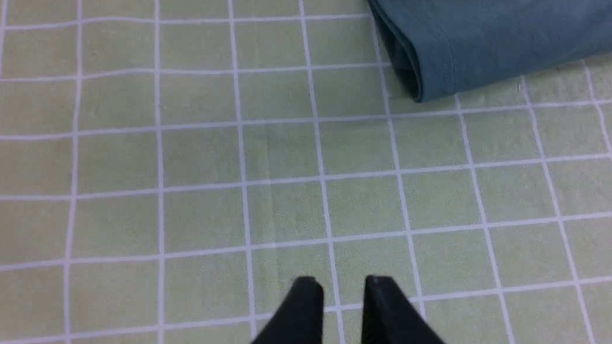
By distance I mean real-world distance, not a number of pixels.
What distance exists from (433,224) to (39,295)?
221mm

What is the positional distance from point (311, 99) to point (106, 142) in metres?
0.13

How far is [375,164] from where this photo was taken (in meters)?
0.33

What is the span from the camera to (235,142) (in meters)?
0.33

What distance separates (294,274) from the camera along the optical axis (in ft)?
0.98

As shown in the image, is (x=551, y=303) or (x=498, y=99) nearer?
(x=551, y=303)

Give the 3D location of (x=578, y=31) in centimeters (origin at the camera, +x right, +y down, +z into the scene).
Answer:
(17.3, -8.9, 33.0)

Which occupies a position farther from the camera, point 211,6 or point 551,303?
point 211,6

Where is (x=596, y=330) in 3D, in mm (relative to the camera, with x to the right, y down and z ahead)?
(167, 91, 295)

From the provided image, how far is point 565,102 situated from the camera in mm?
349

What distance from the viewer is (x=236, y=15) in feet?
1.18

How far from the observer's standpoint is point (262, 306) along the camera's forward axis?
0.29m

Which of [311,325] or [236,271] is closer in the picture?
[311,325]

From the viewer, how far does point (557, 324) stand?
29.6 cm

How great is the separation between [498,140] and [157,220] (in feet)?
0.71

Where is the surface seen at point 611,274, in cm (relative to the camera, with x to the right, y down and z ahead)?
(18.2, 6.2, 30.8)

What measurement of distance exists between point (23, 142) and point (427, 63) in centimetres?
24.1

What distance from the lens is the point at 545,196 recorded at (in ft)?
1.06

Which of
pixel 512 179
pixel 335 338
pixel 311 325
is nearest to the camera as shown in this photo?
pixel 311 325

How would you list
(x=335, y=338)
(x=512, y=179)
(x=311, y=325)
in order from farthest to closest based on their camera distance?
(x=512, y=179), (x=335, y=338), (x=311, y=325)

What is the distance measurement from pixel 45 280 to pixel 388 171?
0.20 m

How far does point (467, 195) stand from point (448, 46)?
9.2cm

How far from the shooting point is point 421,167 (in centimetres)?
32.6
